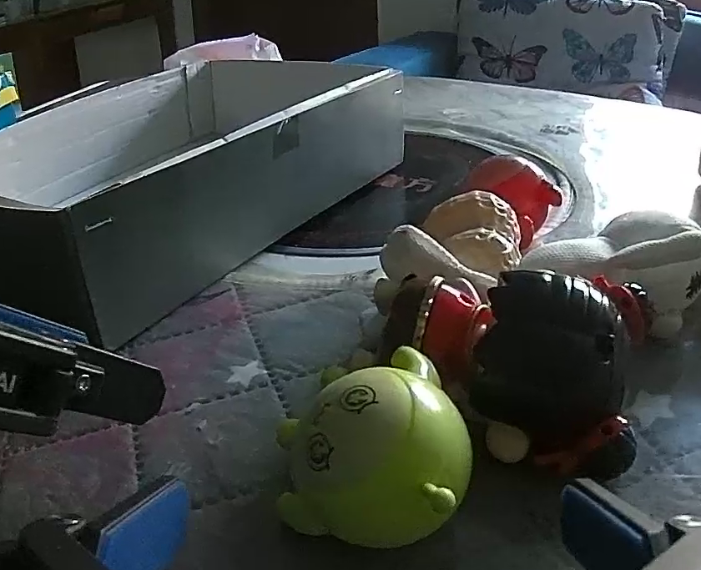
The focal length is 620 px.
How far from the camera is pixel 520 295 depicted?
181 millimetres

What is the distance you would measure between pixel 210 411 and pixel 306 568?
0.261ft

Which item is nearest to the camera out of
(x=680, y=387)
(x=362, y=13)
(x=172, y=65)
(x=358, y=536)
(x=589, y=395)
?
(x=358, y=536)

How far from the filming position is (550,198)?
0.31m

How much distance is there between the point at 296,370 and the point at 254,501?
0.219 feet

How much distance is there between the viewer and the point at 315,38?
2404 millimetres

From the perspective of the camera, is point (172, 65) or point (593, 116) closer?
point (593, 116)

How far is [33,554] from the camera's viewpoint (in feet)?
0.23

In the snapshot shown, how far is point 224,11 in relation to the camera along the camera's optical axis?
8.222 ft

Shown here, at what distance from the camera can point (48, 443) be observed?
208 mm

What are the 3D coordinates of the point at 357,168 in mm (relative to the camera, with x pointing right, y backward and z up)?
(4, -394, 75)

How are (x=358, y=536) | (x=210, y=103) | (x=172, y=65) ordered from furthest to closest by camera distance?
(x=172, y=65) > (x=210, y=103) > (x=358, y=536)

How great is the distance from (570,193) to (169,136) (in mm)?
311

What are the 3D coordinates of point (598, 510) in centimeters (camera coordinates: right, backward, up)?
(4.8, -10.7, -4.3)

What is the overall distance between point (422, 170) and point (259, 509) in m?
0.31

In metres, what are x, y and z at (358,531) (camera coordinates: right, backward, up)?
(0.002, -0.145, -0.060)

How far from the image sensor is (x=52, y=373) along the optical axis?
111 mm

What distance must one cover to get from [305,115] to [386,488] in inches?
9.32

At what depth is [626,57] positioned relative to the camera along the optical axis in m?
1.48

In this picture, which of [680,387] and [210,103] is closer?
[680,387]

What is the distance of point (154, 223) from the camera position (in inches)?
10.08

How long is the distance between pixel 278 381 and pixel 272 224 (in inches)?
4.68

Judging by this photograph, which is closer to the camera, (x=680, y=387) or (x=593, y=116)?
(x=680, y=387)
